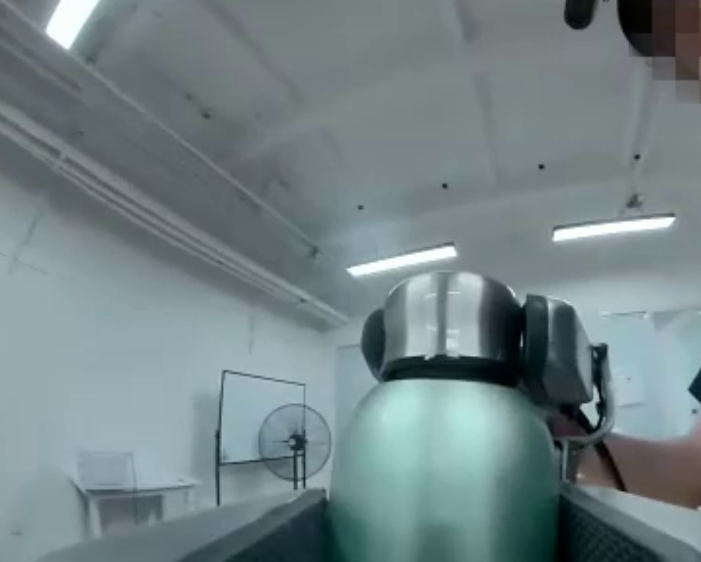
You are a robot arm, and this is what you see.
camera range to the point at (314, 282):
4486 mm.
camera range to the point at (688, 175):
1966 mm.
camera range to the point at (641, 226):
1850 mm.
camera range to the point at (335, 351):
4463 mm.
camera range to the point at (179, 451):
2398 mm.
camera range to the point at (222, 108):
2596 mm.
